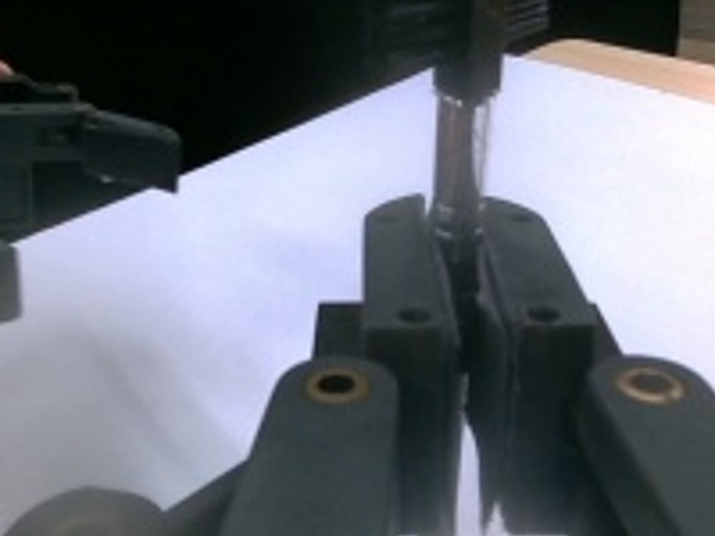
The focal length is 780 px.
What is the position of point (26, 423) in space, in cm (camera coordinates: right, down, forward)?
(-14.3, 6.7, 34.6)

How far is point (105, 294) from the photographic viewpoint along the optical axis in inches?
16.62

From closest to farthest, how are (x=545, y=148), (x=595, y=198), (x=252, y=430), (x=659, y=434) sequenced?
(x=659, y=434) < (x=252, y=430) < (x=595, y=198) < (x=545, y=148)

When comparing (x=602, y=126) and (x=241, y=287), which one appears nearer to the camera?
(x=241, y=287)

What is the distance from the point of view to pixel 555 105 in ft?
1.653

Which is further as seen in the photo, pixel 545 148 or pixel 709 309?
pixel 545 148

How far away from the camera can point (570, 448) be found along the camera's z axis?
0.080 metres

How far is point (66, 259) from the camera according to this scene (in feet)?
1.528

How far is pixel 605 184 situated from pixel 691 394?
1.175ft

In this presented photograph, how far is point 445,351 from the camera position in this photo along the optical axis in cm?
7.9

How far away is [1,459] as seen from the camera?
1.080 ft

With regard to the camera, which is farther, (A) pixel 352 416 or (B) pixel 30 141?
(B) pixel 30 141

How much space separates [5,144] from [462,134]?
0.776 feet

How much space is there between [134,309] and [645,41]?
117.6cm

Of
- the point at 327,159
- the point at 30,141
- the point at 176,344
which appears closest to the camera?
the point at 30,141

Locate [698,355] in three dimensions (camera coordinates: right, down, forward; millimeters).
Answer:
(129, 33, 292)

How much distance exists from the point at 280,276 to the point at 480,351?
317 millimetres

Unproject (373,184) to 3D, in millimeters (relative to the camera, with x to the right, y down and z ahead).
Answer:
(10, -51, 465)

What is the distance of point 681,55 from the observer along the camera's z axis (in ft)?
5.752

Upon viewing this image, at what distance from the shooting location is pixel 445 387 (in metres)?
0.080

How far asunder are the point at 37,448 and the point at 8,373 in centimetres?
6.6

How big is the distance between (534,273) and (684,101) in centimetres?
43.6

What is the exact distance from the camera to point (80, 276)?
0.446 metres
